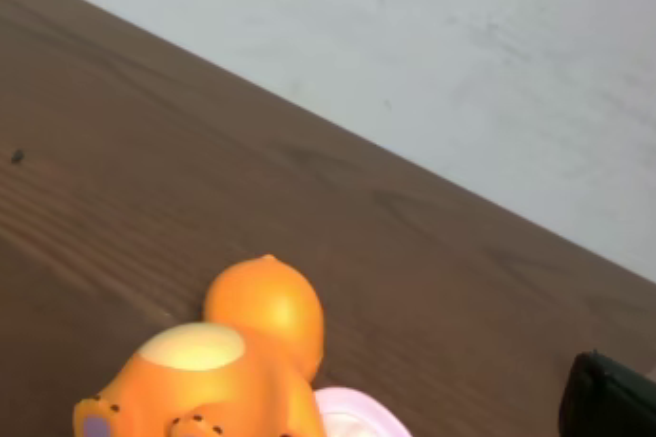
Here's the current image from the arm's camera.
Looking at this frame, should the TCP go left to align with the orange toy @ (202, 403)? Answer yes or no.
yes
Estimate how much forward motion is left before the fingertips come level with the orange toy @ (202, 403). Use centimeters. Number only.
8.4
